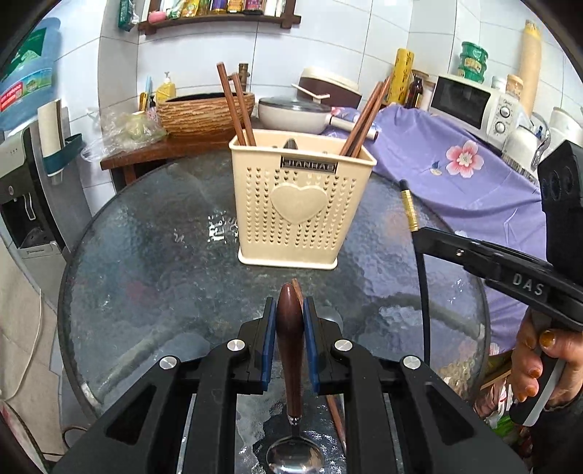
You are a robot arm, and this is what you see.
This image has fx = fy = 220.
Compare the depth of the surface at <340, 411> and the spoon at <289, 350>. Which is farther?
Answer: The surface at <340, 411>, it's more distant.
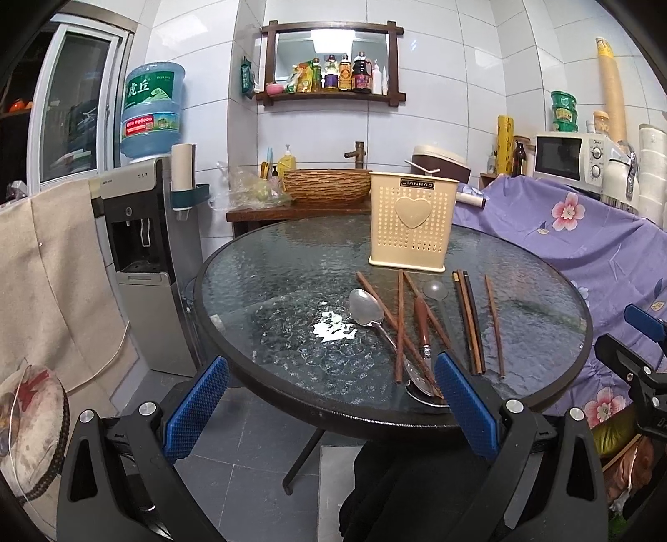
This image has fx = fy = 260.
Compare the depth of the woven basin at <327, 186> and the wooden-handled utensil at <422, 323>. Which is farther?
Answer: The woven basin, it's more distant.
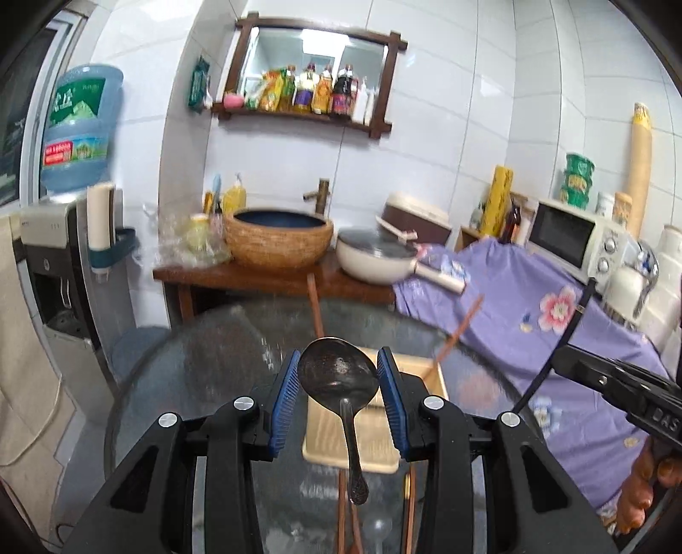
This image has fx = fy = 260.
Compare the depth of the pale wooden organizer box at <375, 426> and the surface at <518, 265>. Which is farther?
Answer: The surface at <518, 265>, it's more distant.
